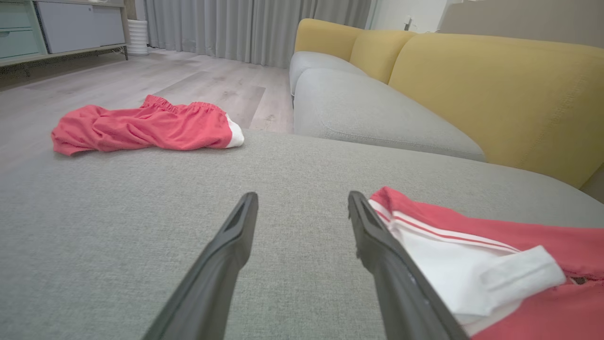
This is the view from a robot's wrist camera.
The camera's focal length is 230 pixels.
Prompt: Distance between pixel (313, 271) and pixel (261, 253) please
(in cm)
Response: 4.8cm or so.

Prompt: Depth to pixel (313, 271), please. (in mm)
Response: 196mm or so.

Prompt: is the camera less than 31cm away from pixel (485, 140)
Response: No.

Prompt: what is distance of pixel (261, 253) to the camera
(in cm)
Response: Around 20.1cm.

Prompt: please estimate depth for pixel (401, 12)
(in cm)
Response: About 218.6cm from the camera.

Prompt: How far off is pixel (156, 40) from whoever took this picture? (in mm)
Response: Roughly 3210mm.

